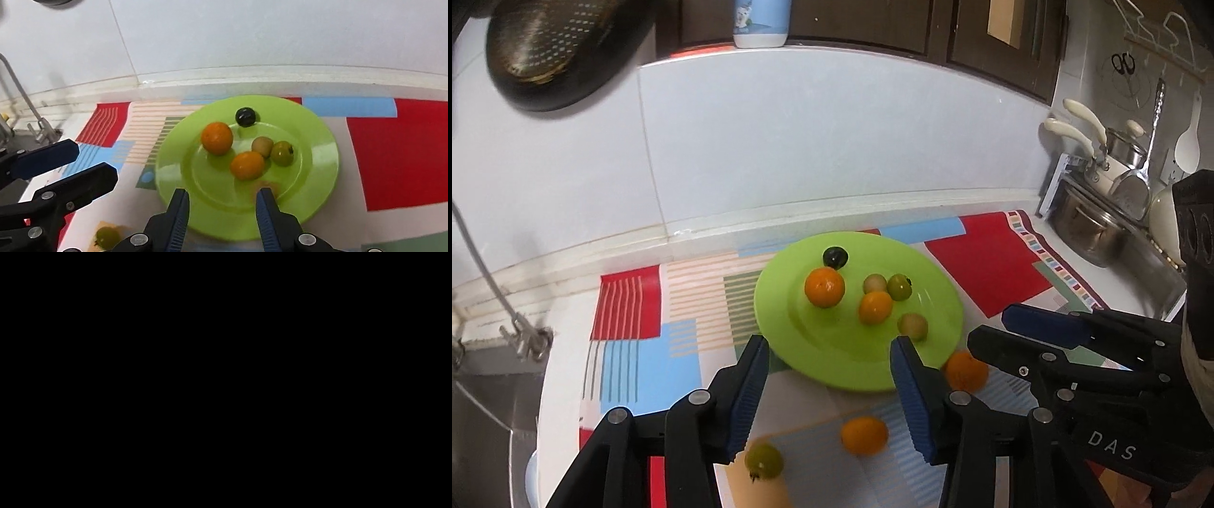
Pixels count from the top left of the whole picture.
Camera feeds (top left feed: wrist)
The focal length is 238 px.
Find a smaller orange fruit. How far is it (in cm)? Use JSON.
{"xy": [247, 166], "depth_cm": 24.9}
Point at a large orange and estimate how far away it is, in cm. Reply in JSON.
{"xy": [216, 138], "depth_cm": 28.0}
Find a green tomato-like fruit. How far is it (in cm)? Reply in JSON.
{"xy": [282, 153], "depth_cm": 25.6}
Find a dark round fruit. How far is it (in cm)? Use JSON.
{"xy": [245, 117], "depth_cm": 31.5}
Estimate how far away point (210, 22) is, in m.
0.305
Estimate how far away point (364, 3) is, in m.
0.238
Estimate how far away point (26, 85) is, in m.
0.457
